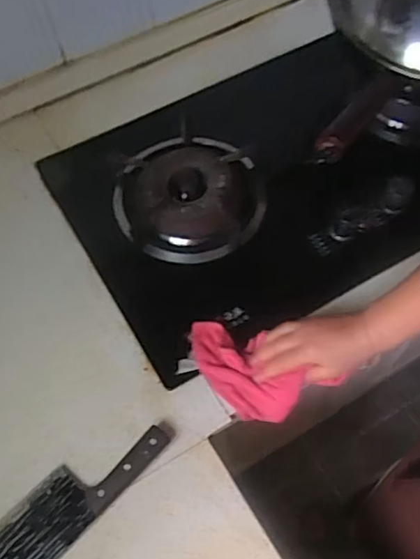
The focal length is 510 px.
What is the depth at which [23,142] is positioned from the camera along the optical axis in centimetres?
84.6

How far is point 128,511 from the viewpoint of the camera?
0.57 metres

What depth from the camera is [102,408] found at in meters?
0.64

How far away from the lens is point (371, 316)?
56.8 centimetres

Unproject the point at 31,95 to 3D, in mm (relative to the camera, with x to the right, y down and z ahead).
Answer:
(-259, -258, 863)

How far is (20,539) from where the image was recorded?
55.8 cm

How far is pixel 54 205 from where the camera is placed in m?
0.79

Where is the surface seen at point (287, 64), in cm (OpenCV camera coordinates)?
(13.4, -32.7, 88.8)

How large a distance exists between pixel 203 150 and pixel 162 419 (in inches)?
15.44

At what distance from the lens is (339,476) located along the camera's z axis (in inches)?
51.63

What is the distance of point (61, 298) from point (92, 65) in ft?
1.26

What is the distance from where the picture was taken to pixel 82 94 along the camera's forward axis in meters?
0.87

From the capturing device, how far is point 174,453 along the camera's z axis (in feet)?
1.95

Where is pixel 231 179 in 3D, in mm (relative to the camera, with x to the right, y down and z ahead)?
(36, -123, 732)
